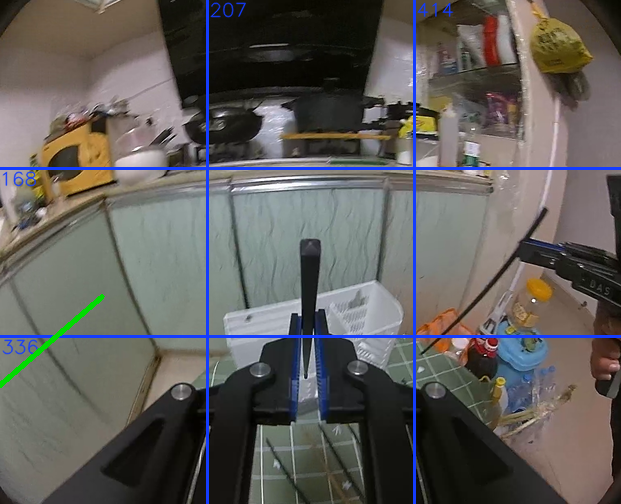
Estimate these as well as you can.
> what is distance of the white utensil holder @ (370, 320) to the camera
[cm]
40.7 cm
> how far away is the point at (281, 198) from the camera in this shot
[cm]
68.9 cm
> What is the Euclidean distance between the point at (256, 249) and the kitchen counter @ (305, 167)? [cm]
28.2 cm
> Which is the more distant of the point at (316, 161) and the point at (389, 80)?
the point at (389, 80)
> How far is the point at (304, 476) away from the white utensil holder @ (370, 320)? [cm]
28.0 cm
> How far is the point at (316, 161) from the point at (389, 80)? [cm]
80.8 cm
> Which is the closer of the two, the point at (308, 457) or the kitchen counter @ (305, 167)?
the point at (308, 457)
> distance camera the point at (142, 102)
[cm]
93.4 cm
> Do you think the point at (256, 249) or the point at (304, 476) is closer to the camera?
the point at (304, 476)
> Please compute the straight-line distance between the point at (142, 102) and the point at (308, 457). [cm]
156.6 cm
